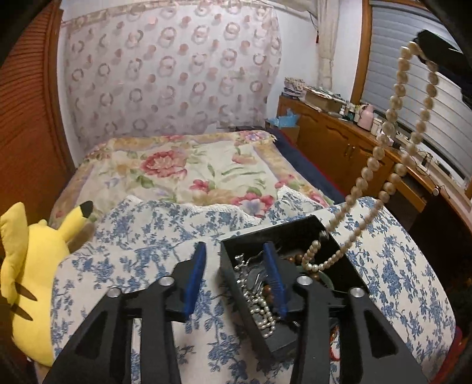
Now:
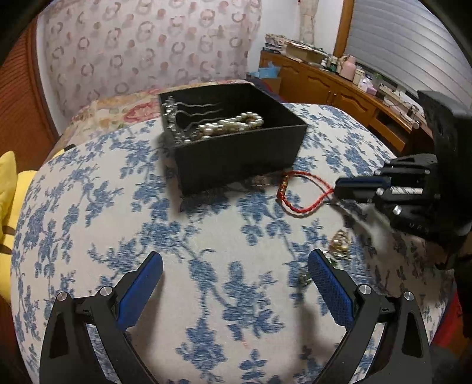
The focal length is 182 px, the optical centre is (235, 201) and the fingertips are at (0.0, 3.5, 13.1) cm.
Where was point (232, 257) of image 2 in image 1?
out of view
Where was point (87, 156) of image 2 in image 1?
[128, 281]
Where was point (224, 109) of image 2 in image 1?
[285, 246]
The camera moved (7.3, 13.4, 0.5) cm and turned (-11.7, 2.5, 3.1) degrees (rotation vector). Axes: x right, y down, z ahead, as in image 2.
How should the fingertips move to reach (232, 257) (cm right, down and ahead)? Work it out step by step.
Same point in image 1: out of view, so can't triangulate
Depth ≈ 13.2 cm
Right of the camera ≈ -0.3 cm
Down from the camera ≈ 4.2 cm
Offset = (right, down, depth) - fingertips = (-0.3, 4.2, 13.2) - (0.0, 3.5, 13.1) = (-0.3, 0.7, 0.1) cm
Would closing now pinch that exact spot? yes
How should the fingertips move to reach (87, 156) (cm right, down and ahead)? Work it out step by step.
Same point in image 1: (128, 281)
Lens distortion: too large to triangulate
Depth ≈ 18.9 cm
Right of the camera ≈ -21.2 cm
Down from the camera ≈ -6.4 cm
Offset = (right, down, depth) - fingertips = (-21.2, -6.4, 18.9) - (0.0, 3.5, 13.1) = (-21.2, -9.9, 5.8) cm
Would closing now pinch that exact spot? no
